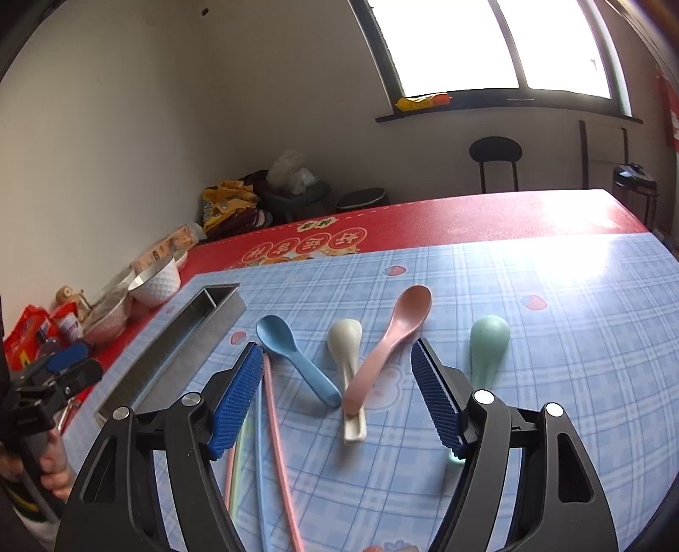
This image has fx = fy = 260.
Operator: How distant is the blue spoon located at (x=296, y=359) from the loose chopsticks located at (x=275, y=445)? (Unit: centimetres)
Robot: ~8.1 cm
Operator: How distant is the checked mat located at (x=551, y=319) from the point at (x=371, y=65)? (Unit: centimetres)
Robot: ~121.7 cm
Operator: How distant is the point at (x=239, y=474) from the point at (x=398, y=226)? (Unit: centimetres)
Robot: ~42.2 cm
